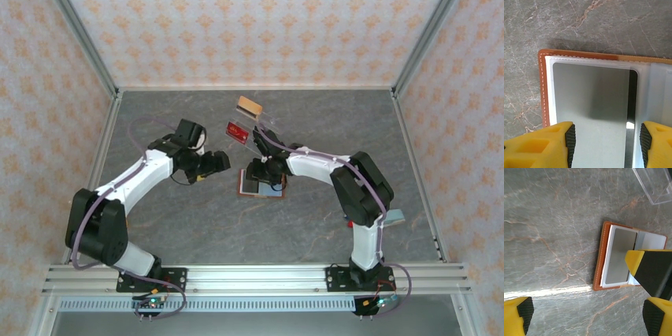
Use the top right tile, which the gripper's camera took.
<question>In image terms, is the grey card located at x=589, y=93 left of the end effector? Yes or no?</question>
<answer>yes</answer>
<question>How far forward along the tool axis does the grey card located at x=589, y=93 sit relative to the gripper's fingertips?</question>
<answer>0.013 metres</answer>
